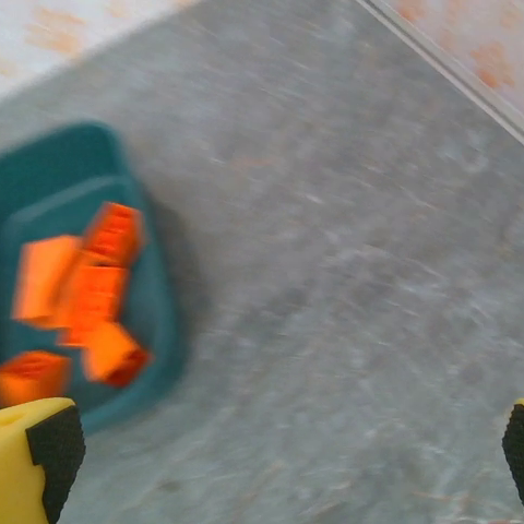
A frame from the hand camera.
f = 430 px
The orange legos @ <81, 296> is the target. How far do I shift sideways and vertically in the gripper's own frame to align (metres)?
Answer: 0.16 m left, 0.10 m down
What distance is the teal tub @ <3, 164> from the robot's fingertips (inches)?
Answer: approximately 14 in
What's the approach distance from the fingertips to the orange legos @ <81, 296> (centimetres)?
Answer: approximately 21 cm
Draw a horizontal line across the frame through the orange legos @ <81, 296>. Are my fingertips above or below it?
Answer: below
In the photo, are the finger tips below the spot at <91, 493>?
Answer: no
